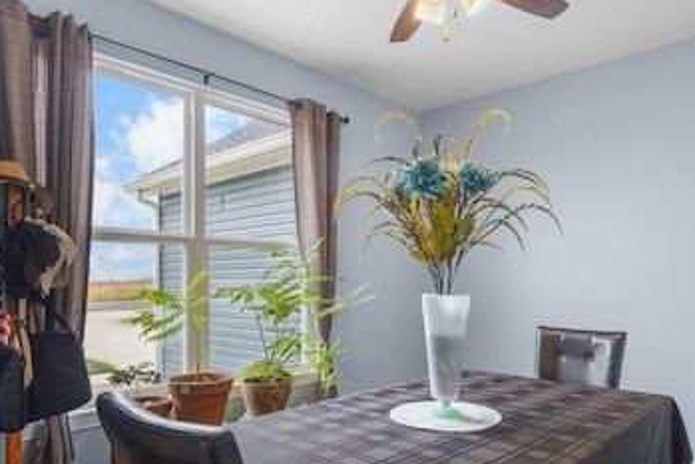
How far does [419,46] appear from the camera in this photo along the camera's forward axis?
3.33 metres

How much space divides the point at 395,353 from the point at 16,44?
3113mm

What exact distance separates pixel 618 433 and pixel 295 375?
7.46 ft

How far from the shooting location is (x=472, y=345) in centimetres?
406

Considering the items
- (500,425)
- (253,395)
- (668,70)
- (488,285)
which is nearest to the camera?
(500,425)

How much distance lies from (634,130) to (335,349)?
8.01ft

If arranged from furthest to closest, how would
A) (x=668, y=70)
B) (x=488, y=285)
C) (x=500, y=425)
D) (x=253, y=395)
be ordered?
(x=488, y=285) > (x=668, y=70) > (x=253, y=395) > (x=500, y=425)

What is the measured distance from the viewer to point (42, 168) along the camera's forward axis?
7.63ft

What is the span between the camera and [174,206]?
3017 mm

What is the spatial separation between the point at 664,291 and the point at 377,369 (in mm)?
2116

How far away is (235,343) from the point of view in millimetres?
3229

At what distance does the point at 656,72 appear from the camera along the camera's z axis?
10.7 feet

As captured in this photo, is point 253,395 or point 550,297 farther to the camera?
point 550,297

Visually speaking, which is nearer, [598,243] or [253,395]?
[253,395]

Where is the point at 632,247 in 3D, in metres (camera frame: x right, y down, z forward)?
(1.89, 0.12, 3.25)

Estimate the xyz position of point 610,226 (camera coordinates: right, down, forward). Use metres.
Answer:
(1.79, -0.02, 3.36)

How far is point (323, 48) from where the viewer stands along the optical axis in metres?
3.39

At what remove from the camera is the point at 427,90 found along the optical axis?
411cm

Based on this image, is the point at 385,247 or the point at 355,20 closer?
the point at 355,20

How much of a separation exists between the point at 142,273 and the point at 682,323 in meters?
3.24

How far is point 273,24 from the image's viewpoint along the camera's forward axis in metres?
3.08

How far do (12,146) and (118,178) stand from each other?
0.58 metres

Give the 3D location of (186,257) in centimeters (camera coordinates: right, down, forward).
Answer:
(-92, 17, 297)
